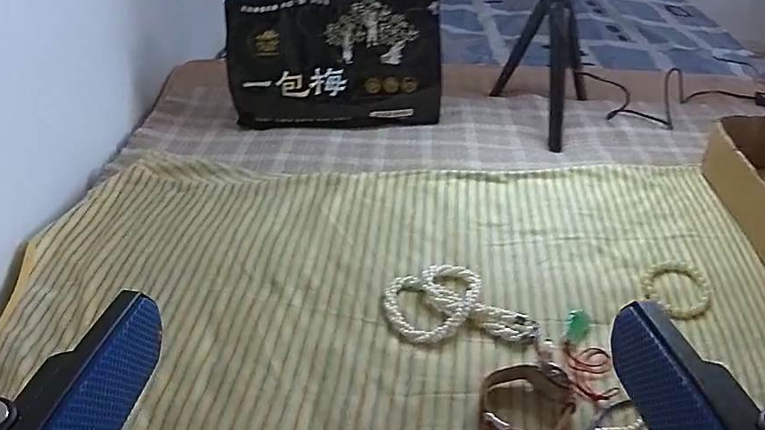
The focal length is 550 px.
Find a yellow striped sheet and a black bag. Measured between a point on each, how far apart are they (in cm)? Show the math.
Yellow striped sheet: pixel (291, 295), depth ≈ 38.9 cm
Black bag: pixel (335, 60), depth ≈ 59.0 cm
Gap across the image ≈ 20.3 cm
Depth gap = 59.0 - 38.9 = 20.1 cm
Total distance = sqrt(gap across the image^2 + depth gap^2) = sqrt(20.3^2 + 20.1^2) = 28.6 cm
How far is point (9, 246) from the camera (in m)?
0.386
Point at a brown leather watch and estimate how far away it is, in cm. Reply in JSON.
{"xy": [527, 406], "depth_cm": 30.5}
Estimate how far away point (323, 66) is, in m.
0.590
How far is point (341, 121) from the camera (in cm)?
60.8
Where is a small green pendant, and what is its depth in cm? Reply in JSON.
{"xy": [576, 322], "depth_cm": 35.8}
